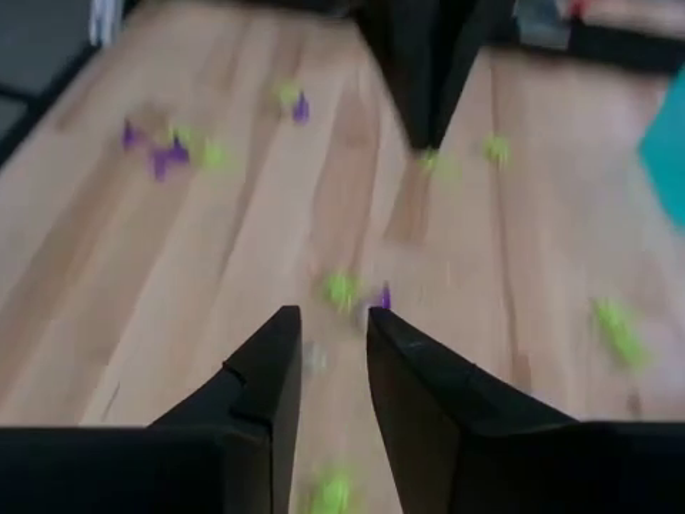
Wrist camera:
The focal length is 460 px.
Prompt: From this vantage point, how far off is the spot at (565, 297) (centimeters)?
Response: About 32.5 cm

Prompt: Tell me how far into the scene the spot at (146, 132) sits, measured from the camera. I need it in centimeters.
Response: About 36.1 cm

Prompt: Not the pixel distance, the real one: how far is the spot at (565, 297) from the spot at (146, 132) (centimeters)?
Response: About 33.6 cm

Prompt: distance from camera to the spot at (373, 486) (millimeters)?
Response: About 238 mm

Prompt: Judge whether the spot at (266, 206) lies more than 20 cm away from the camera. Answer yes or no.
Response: Yes

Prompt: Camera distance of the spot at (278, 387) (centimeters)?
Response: About 6.7 cm

